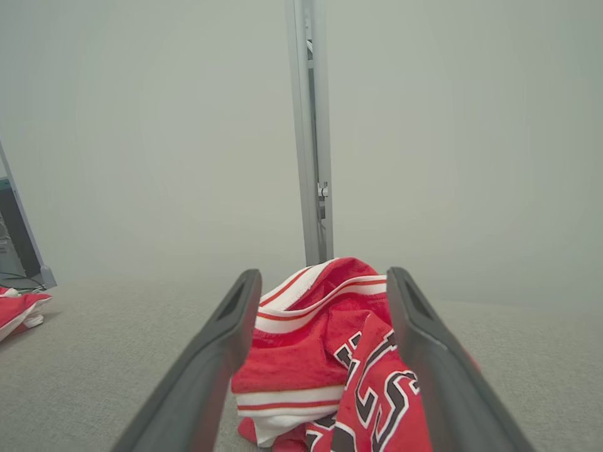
**how far away is pixel column 521, row 49 from pixel column 112, row 68
a. 71 inches b. 288 inches c. 35 inches d. 143 inches**
c

**What distance separates pixel column 176, row 196 from the camera?
a. 34 inches b. 51 inches**
a

**Is pixel column 570, row 166 or pixel column 112, row 68 the nearer one?
a. pixel column 112, row 68 b. pixel column 570, row 166**
b

**Pixel column 102, row 376 is less than 6 inches from camera, true?
a. Yes b. No**
b

**Next, the distance between pixel column 176, row 196 and pixel column 102, row 376.
a. 15 inches b. 23 inches**
b

**Pixel column 481, row 27 or pixel column 90, row 414: which one is farther away from the camera?
a. pixel column 481, row 27 b. pixel column 90, row 414**
a

